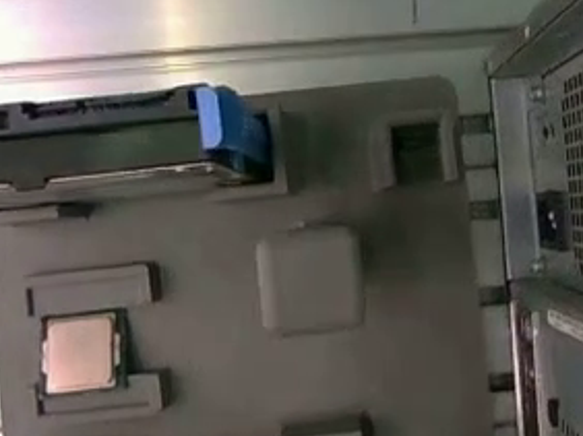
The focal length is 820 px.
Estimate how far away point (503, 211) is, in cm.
37.1
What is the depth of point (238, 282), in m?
0.367
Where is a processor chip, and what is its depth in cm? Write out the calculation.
Pixel: (81, 346)
Edge pixels: (43, 357), (121, 350)
Span in the image = √((121 - 43)² + (357 - 350)²) = 78 px
Physical span ≈ 3.4 cm
Depth = focal length × physical span / span in the image = 820 × 3.4 / 78 = 35.7 cm
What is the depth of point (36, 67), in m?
0.378
